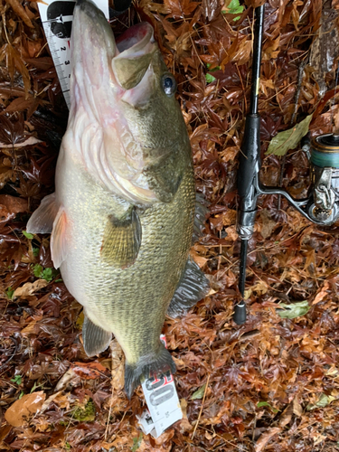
Estimate the true distance between point 94,268 and the twig at 292,119. Round it. -> 0.39 metres
Would point 94,268 be more than 1 metre from the camera in this shot? -> no
So how far away from us is the twig at 292,119 in this picture? Round it. -> 0.65 metres
What depth would a depth sensor at the camera report for point 131,149? Round it. -> 0.45 metres
What's the distance to point 101,282 from the camera position? Round it. -> 0.51 metres
the depth at point 317,370? Round it. -> 0.89 metres
